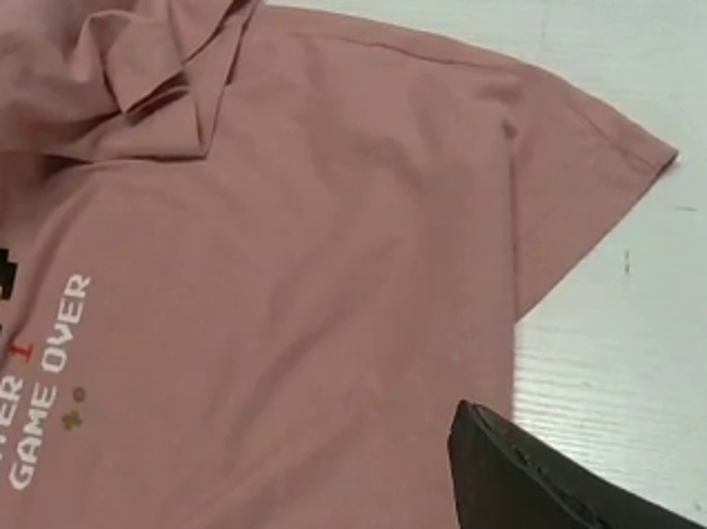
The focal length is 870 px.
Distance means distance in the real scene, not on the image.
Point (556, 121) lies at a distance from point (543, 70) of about 30 millimeters.
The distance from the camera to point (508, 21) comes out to 480 millimeters.
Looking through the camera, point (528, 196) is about 441 millimeters away.
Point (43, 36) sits 426 millimeters from the camera.
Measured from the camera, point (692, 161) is 437 millimeters away.
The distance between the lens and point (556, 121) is 453 millimeters.
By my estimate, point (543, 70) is 464 millimeters from the camera.
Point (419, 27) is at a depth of 485 millimeters.
